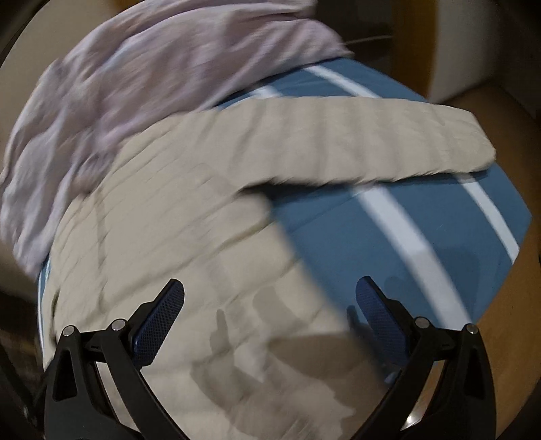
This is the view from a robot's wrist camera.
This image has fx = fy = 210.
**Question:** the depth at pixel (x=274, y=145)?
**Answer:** Its depth is about 22.1 cm.

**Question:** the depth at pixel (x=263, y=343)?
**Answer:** Its depth is about 14.3 cm.

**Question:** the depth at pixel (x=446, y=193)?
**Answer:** Its depth is about 17.2 cm.

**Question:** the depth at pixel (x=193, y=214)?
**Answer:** Its depth is about 21.7 cm.

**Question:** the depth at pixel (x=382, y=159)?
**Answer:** Its depth is about 19.6 cm.

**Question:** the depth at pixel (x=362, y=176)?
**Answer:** Its depth is about 19.3 cm.

